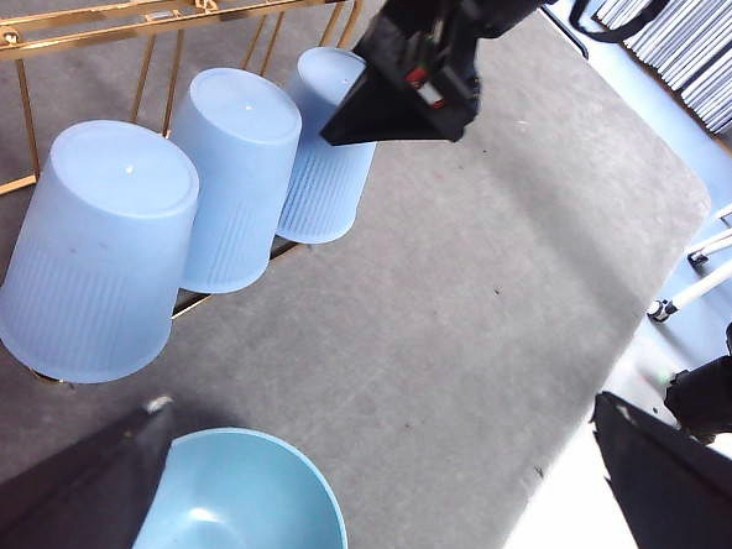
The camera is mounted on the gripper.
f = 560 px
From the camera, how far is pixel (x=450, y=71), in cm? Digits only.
27.1
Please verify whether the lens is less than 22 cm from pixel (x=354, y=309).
No.
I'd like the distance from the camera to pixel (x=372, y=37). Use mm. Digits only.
284
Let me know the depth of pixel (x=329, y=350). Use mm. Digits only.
406
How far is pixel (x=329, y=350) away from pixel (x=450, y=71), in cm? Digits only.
21.5
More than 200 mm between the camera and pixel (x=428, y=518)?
Yes.
